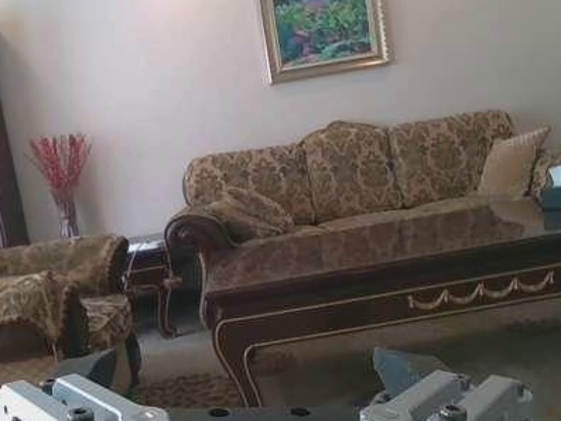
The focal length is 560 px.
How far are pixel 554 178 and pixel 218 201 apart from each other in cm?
155.7

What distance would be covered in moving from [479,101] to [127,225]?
2454 mm

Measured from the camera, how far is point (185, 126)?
3.640 meters

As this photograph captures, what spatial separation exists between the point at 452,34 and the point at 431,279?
2.524 metres

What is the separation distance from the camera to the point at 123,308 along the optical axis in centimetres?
197.7

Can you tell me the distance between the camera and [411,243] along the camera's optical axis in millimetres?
1907

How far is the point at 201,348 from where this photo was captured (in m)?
2.676

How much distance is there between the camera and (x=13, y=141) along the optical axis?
351.0 cm

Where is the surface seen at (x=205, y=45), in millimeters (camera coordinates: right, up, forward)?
(-491, 1066, 3612)

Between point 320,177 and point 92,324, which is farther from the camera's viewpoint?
point 320,177

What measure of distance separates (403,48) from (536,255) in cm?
231.3

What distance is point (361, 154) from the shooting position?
3.481 meters

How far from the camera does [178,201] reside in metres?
3.659

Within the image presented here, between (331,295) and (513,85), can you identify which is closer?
(331,295)

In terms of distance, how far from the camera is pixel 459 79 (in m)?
3.798

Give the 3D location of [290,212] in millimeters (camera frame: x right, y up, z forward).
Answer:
(52, -15, 3379)

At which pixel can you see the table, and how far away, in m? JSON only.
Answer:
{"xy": [428, 274], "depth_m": 1.734}

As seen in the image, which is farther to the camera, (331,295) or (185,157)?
(185,157)
